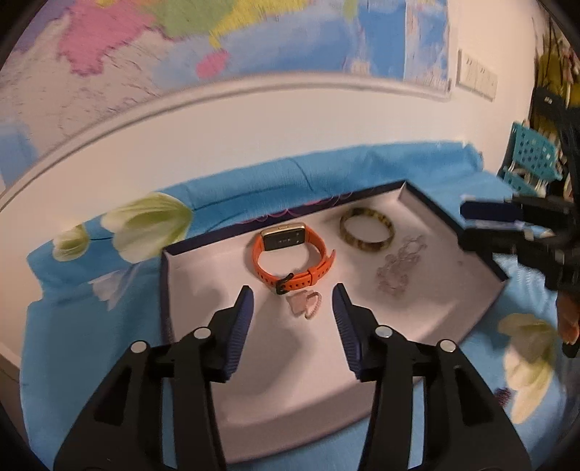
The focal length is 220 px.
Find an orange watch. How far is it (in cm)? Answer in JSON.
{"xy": [282, 236], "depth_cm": 20.8}
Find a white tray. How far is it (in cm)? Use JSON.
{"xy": [293, 391], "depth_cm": 12.4}
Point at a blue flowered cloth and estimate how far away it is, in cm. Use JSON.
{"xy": [101, 260], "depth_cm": 21.7}
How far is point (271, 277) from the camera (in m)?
0.178
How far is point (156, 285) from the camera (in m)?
0.183
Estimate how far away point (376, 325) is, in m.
0.083
